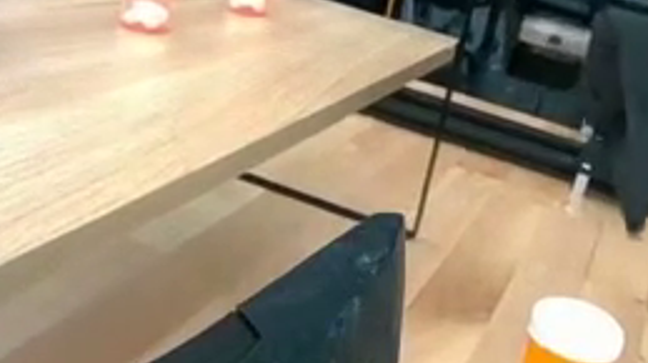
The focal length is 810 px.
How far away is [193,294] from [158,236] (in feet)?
0.219

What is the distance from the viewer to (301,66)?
0.397 metres

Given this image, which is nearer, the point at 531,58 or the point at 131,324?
the point at 531,58

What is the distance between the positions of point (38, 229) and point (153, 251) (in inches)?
11.54

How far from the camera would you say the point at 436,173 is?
708mm

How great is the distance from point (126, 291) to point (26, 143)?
0.215m

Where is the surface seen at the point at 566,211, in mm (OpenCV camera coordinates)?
(210, 27, 682)

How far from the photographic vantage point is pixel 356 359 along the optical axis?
0.275ft

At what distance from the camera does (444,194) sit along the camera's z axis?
0.670 meters

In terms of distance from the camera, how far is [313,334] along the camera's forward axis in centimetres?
7.4

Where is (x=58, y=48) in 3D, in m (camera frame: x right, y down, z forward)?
(-0.107, -0.055, 0.353)

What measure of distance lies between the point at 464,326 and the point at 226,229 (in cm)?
16.9

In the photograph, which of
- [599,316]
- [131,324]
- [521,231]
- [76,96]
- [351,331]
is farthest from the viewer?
[521,231]

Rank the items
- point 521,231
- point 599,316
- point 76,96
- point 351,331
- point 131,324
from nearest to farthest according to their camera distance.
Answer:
point 351,331, point 76,96, point 599,316, point 131,324, point 521,231

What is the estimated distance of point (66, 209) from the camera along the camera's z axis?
0.762 feet

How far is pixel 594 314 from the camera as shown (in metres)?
0.392

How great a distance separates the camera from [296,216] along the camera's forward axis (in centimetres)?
58.4

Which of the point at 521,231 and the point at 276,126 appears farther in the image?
the point at 521,231

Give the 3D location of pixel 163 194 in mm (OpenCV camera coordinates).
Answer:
(-46, 3, 256)

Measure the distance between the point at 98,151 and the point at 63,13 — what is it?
0.156 meters

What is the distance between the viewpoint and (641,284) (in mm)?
579

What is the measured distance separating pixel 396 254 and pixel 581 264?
528 millimetres
